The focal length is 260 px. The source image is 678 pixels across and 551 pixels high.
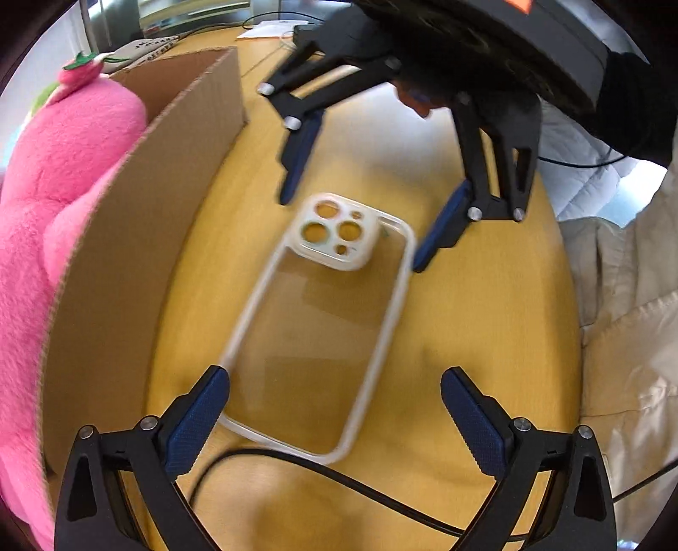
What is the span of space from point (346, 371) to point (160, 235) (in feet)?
0.458

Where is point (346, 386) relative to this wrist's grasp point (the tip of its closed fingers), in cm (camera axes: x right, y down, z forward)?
(0.7, 2.0, 1.5)

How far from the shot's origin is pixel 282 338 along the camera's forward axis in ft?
0.492

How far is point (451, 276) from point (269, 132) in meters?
0.203

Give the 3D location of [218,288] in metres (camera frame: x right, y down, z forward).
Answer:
(-0.075, -0.003, 0.155)

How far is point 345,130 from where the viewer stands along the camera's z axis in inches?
8.54

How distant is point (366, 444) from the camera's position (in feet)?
0.440

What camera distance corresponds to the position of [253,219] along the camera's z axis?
17.4 cm

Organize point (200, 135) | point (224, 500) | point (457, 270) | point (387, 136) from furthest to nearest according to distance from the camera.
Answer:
point (387, 136)
point (457, 270)
point (200, 135)
point (224, 500)

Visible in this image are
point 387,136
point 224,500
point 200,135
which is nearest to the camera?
point 224,500

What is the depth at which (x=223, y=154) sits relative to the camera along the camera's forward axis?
0.186m

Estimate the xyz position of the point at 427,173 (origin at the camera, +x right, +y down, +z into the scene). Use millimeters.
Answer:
(83, -107, 209)

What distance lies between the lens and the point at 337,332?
155 mm

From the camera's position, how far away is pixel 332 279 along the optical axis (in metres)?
0.165

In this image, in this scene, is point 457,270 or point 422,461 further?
point 457,270

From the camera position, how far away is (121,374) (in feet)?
0.340

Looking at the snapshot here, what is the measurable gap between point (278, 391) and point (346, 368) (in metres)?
0.042

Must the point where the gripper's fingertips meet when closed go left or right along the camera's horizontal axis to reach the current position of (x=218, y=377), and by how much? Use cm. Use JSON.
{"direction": "left", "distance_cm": 5.1}

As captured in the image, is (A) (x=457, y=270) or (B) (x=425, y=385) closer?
(B) (x=425, y=385)

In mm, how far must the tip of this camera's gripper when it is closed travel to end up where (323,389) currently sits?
26

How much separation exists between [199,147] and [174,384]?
0.158 metres

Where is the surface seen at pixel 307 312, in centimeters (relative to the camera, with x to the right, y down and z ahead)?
(-1.7, 1.2, 15.7)

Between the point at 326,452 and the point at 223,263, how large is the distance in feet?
0.440

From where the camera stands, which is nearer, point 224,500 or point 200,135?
point 224,500

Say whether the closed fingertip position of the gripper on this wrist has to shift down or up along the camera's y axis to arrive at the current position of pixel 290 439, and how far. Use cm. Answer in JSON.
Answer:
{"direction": "down", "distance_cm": 5.0}

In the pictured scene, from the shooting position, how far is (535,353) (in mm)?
163

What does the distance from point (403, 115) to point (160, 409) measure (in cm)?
35.1
